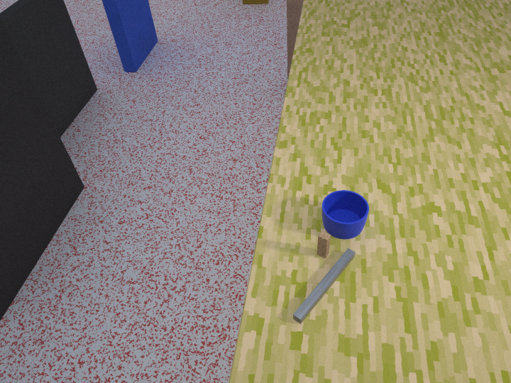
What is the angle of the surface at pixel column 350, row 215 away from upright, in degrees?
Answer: 89
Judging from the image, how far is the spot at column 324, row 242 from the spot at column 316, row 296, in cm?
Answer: 9.0
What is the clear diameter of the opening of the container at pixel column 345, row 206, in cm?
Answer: 7.4
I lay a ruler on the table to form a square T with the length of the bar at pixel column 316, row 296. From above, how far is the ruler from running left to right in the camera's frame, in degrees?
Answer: 44
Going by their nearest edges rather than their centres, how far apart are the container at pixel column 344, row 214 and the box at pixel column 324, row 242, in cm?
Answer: 3.3
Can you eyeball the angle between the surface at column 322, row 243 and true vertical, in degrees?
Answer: 0
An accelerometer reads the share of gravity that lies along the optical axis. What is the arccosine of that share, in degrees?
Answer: 45
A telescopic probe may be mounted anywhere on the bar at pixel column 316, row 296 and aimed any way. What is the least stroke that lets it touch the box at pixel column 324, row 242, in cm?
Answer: 2.2
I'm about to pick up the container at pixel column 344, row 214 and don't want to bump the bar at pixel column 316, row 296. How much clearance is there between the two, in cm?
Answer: 2.6
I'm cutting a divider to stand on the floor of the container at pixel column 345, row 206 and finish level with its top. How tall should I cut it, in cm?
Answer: 4.4
